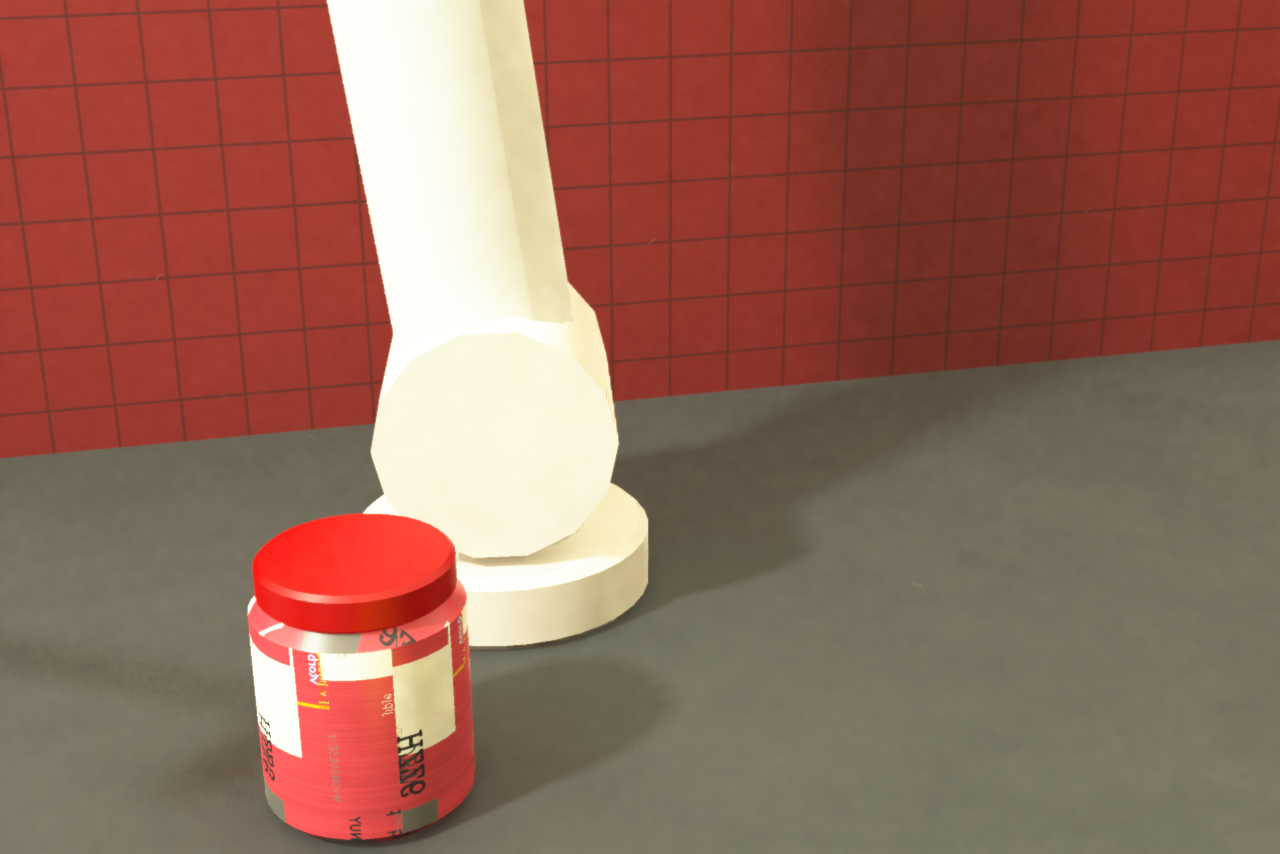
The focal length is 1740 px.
What's the length of the vector from the jar at 362,677 to point 403,208?
A: 0.319 m
B: 0.466 m
C: 0.150 m
D: 0.219 m
=> D
I'd like the distance from the camera to point 615,587.
A: 3.907 m
B: 0.788 m
C: 2.291 m
D: 1.343 m
=> B
Identify whichever of point 464,334 and the jar at 362,677 lies farther from the camera.
A: point 464,334
B: the jar at 362,677
=> A
What's the distance from my viewpoint to point 403,208?
A: 0.731 m
B: 1.537 m
C: 3.233 m
D: 6.800 m
=> A
